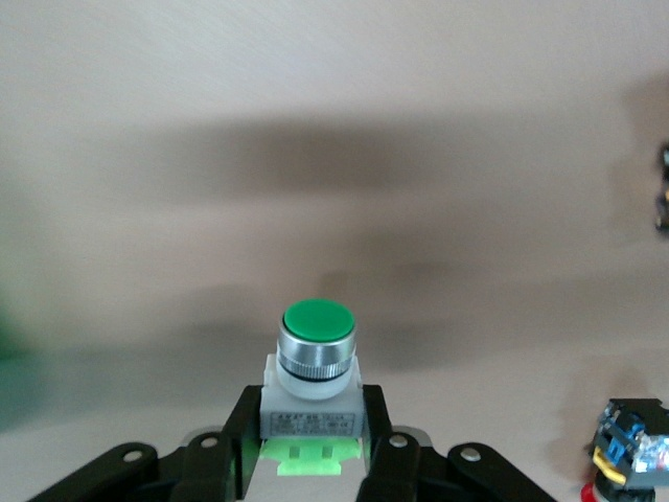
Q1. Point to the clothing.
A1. I'd need a view that shows the clothing, and this one doesn't.

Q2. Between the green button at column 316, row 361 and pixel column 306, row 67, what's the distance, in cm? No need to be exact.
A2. 11 centimeters

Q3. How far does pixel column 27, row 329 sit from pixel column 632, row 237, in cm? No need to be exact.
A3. 29 centimeters

